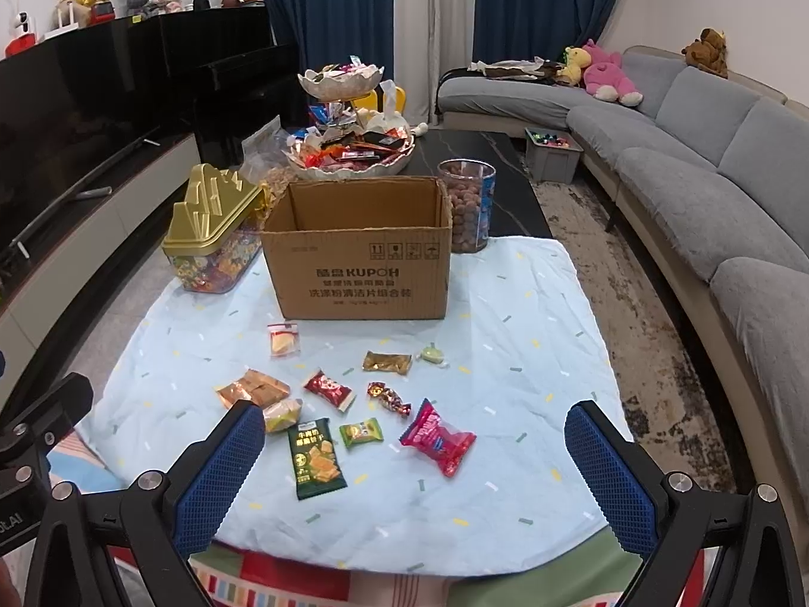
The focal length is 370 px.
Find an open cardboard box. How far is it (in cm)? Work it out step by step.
Pixel: (360, 253)
Edge pixels: (263, 249), (451, 247)
Size in pixels = √((451 - 263)² + (249 - 247)²) = 188 px
True size ≈ 23.1 cm
Depth = focal length · true size / size in pixels = 370 · 23.1 / 188 = 45.5 cm
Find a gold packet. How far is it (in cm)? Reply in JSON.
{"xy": [388, 362], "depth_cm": 45.1}
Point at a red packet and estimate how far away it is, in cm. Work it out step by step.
Pixel: (328, 390)
Edge pixels: (310, 378), (351, 403)
Size in pixels = √((351 - 310)² + (403 - 378)²) = 48 px
True size ≈ 5.7 cm
Depth = focal length · true size / size in pixels = 370 · 5.7 / 48 = 43.9 cm
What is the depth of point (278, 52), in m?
2.005
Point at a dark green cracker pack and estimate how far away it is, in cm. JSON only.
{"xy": [316, 459], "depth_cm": 34.9}
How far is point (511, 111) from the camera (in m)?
1.831
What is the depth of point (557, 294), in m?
0.547
